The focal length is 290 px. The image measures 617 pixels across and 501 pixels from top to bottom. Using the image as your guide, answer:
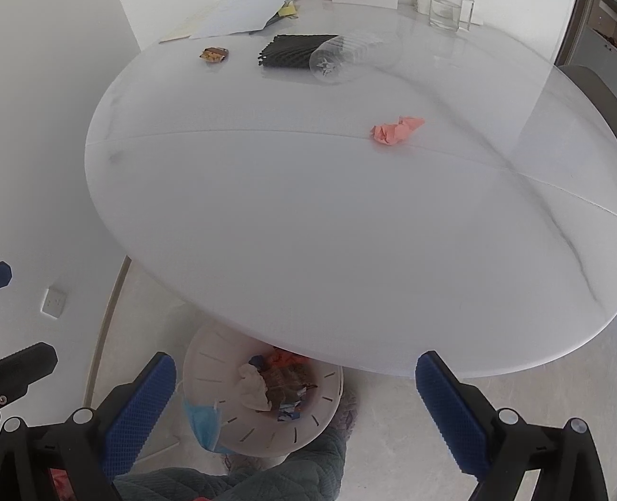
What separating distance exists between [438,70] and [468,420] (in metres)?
0.543

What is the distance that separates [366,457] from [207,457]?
0.535 metres

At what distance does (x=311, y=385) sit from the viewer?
59.7 centimetres

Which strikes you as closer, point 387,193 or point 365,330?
point 365,330

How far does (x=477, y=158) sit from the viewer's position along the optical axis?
0.304 m

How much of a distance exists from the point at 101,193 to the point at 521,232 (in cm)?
50.6

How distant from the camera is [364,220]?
266 mm

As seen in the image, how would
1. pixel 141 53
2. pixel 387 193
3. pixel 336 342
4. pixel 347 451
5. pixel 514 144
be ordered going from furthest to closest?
pixel 347 451, pixel 141 53, pixel 514 144, pixel 387 193, pixel 336 342

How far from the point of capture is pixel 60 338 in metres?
0.734

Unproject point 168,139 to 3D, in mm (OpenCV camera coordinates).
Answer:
(-185, -153, 343)

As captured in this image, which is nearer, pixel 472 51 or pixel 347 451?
pixel 472 51

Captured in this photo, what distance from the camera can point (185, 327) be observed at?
0.991 metres

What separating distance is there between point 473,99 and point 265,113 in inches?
12.86

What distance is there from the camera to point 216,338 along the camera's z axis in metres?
0.495

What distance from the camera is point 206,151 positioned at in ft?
1.061

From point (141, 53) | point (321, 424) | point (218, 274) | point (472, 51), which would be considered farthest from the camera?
point (141, 53)

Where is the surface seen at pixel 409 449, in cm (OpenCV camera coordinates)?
(34.6, 64.6, 75.8)

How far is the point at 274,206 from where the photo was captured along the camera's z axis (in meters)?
0.278

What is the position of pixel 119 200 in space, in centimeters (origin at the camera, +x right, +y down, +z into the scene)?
(-22.8, -6.5, 30.0)

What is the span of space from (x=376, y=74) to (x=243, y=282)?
380 mm

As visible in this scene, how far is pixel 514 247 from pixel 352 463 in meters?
0.853

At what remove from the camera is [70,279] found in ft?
2.613
